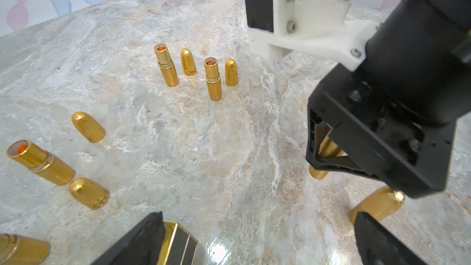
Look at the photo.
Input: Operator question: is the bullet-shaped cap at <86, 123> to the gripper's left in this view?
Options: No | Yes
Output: Yes
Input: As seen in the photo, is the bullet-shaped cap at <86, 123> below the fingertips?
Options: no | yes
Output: no
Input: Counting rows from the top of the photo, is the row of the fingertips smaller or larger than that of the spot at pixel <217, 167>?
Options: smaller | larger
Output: larger
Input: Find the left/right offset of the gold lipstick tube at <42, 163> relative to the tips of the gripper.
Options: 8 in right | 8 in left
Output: 8 in left
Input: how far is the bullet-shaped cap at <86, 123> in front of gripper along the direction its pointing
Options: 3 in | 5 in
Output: 5 in
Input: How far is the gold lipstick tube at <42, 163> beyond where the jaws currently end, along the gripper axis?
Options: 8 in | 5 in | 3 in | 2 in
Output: 3 in
